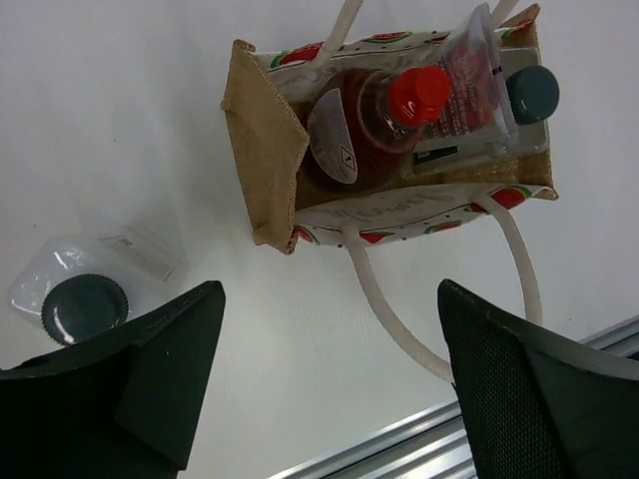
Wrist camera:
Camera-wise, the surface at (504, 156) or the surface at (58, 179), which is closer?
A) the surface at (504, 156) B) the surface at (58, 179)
A
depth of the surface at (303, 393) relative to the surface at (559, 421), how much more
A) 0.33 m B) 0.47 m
A
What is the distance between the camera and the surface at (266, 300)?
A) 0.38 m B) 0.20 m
A
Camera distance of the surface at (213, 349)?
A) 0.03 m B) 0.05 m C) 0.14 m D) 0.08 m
C
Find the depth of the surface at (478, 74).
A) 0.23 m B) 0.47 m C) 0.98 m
A
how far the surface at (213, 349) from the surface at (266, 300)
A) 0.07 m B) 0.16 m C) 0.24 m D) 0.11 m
C
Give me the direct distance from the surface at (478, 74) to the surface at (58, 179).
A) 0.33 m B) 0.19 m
A
